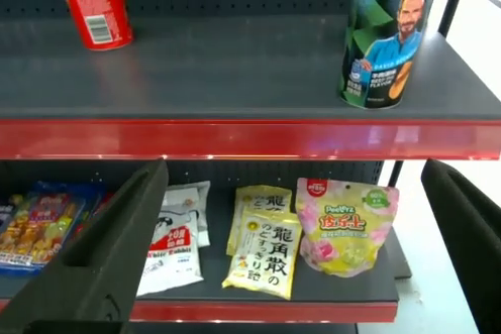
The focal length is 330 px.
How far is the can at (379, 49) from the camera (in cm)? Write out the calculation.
Physical size ≈ 6.0 cm
Edges: (346, 41), (413, 58)
Apparent size = √((413 − 346)² + (58 − 41)²) = 69 px
Depth = focal length × physical size / apparent size = 330 × 6.0 / 69 = 28.7 cm
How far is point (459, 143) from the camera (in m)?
0.327
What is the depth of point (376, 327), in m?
1.009
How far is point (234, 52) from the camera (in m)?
0.428
